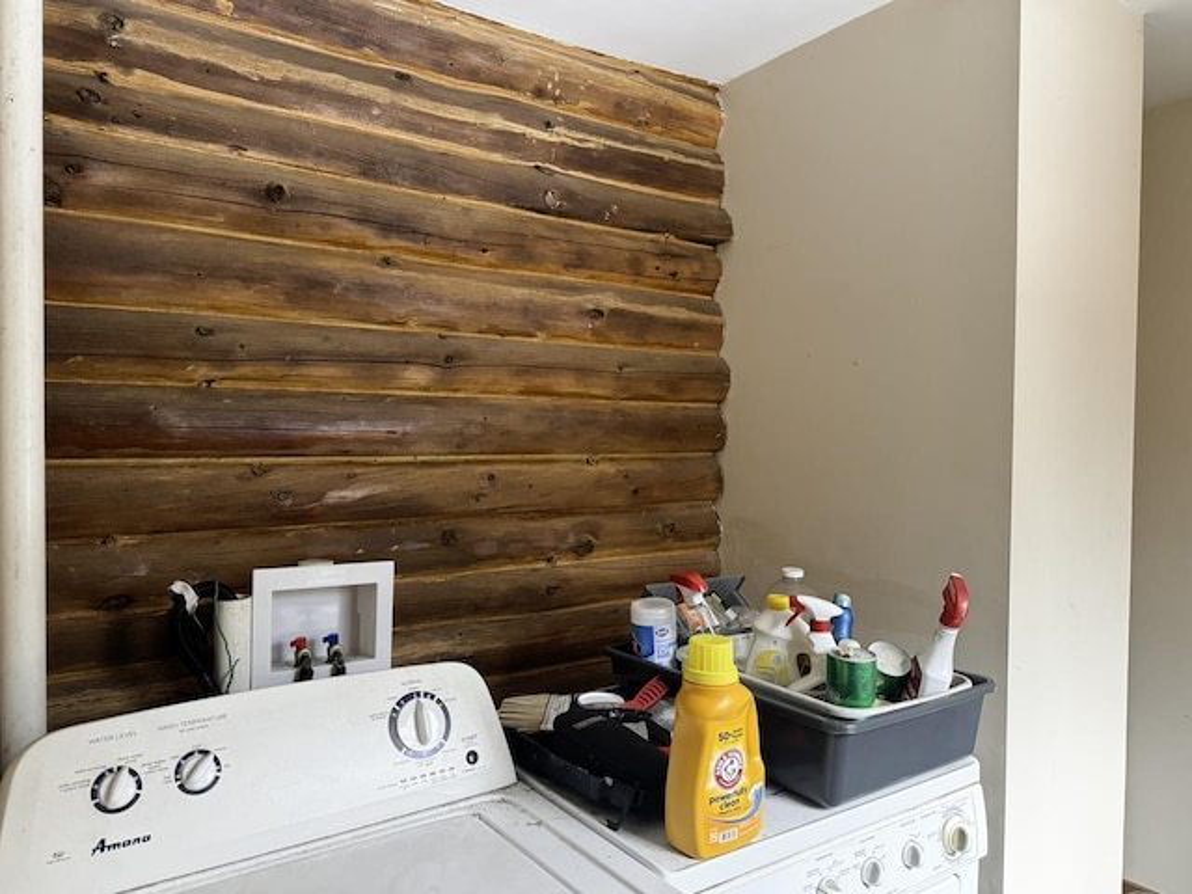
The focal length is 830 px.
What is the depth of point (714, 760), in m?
1.087
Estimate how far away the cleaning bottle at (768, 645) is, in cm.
140.4
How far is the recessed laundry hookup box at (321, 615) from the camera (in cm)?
143.2
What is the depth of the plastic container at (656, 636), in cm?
152.2
